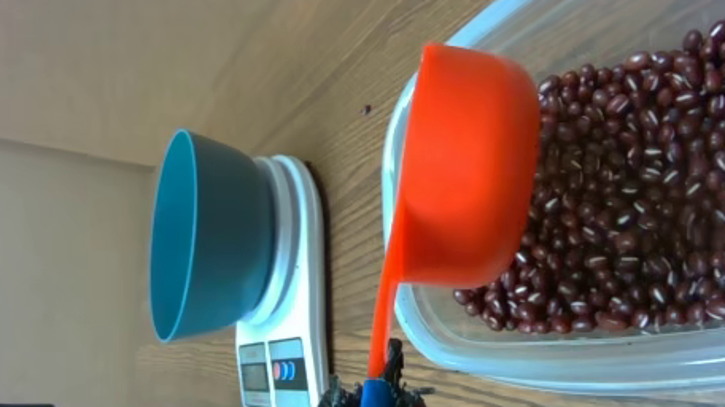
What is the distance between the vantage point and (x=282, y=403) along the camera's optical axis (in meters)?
0.406

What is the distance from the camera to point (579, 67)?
0.182 meters

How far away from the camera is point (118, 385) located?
1.099 m

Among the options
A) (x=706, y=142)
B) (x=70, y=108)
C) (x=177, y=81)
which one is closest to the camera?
(x=706, y=142)

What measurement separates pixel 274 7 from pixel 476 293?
49.4cm

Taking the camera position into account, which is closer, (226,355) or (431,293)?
(431,293)

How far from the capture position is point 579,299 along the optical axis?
168 millimetres

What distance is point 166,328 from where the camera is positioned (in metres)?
0.427

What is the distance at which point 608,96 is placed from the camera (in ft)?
0.582

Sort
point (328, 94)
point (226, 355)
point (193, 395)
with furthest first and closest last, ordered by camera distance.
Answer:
point (193, 395)
point (226, 355)
point (328, 94)

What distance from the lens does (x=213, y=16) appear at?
2.078 feet

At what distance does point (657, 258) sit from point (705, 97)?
0.172 feet

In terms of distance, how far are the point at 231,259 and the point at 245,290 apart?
0.030m

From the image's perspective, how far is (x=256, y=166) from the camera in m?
0.409

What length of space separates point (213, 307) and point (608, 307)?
0.281 metres

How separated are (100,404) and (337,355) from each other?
929 mm

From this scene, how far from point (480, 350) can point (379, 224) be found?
0.634 ft

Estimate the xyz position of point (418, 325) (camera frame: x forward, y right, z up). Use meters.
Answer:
(0.183, 0.020, -0.044)

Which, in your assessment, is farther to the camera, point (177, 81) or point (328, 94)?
point (177, 81)

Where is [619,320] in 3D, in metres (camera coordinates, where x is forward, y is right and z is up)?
(0.157, 0.081, -0.037)

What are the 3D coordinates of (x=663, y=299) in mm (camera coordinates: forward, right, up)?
(152, 92, -29)

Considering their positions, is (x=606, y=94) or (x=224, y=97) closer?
(x=606, y=94)

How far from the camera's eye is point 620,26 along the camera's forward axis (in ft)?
0.564
